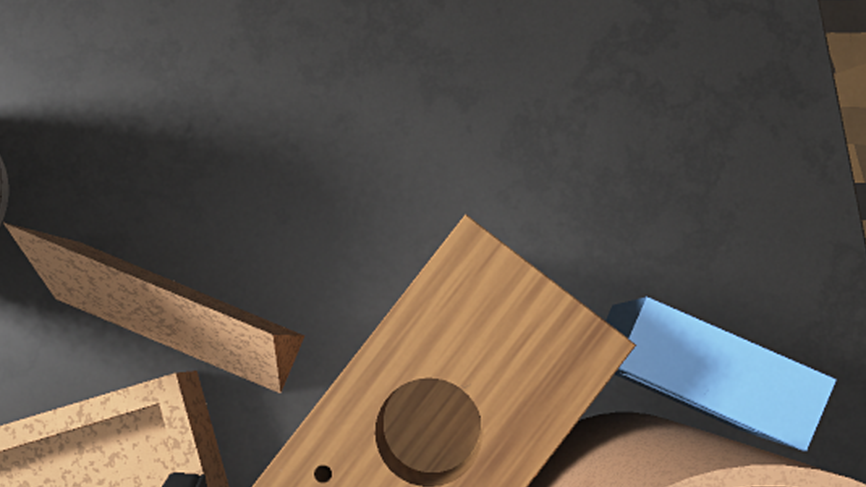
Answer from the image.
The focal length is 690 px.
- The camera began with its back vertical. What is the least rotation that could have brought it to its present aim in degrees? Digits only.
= 82
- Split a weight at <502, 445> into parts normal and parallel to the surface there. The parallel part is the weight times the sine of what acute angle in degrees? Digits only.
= 0
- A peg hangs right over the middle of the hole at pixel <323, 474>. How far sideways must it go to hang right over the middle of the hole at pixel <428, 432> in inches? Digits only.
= 1.3
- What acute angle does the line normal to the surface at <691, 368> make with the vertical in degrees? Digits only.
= 0
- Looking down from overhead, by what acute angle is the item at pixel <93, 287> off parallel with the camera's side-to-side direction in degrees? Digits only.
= 22
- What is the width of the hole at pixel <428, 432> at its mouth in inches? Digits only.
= 1.3
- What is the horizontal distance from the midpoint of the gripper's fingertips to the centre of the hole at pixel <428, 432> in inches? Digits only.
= 0.3
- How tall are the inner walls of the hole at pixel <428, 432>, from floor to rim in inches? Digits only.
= 0.9
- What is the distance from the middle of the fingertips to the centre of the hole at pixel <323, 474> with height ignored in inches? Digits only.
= 1.5
